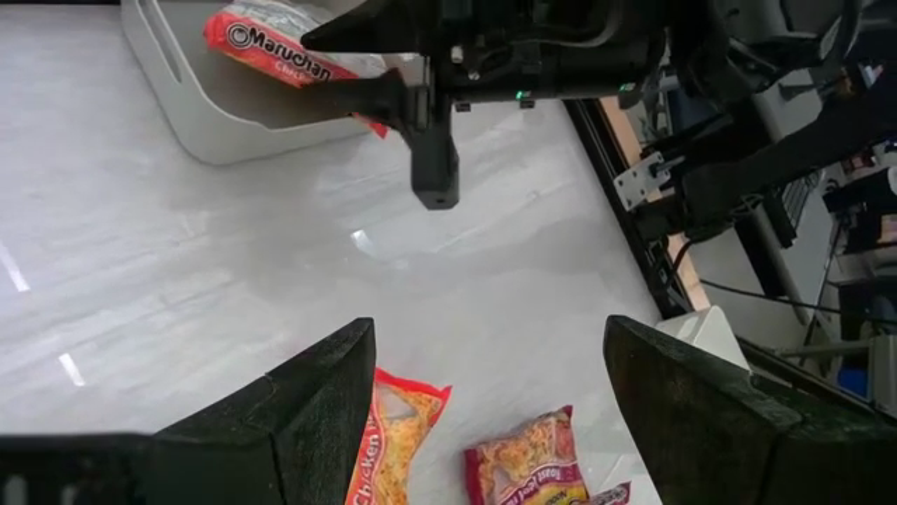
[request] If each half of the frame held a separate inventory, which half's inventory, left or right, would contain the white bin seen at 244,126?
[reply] left
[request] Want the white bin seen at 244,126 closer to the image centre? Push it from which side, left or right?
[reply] left
